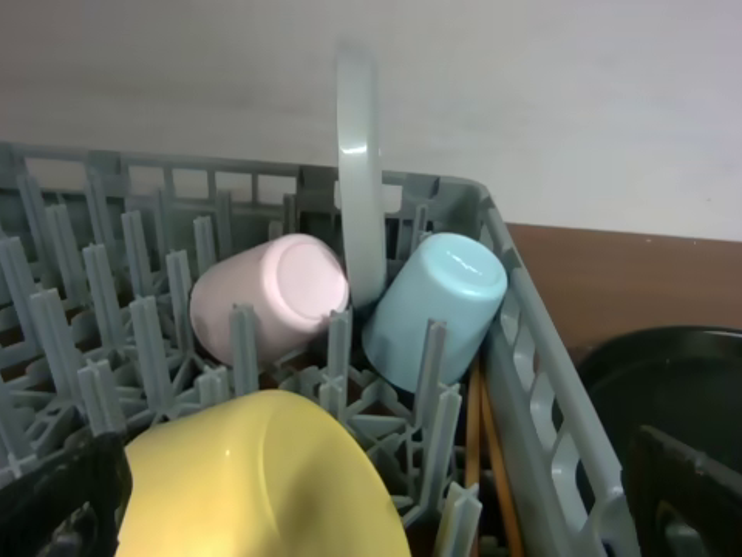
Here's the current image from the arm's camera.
<question>What lateral correction lines the TCP up with the blue cup @ (x=449, y=285)?</question>
<answer>Should be 1.6 inches to the right.</answer>
<question>Which way, and how far, should the hand shift sideways to be centered on the yellow bowl @ (x=257, y=480)?</question>
<answer>About 1.3 inches to the left.</answer>
<question>Would the blue cup @ (x=449, y=285) remain out ahead of the end effector after it moves 4.1 inches forward? (Y/N)</question>
<answer>Y</answer>
<question>How much more must the gripper move forward for its fingers to be level with the yellow bowl @ (x=257, y=480)?</question>
<answer>Around 1.2 inches to go.</answer>
